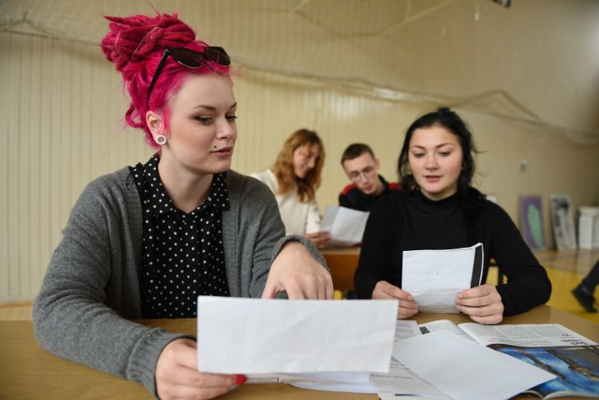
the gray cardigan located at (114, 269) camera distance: 100.4cm
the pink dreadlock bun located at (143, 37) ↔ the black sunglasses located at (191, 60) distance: 12.0cm
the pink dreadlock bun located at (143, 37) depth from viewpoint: 102.9cm
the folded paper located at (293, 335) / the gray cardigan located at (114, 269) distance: 47.8cm
